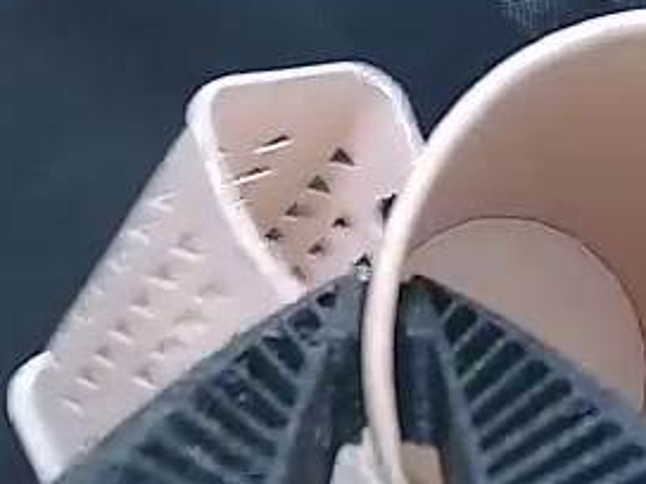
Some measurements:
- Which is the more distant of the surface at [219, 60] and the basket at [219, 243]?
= surface at [219, 60]
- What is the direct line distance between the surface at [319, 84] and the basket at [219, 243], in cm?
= 7
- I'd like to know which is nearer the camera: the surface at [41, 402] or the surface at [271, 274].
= surface at [271, 274]
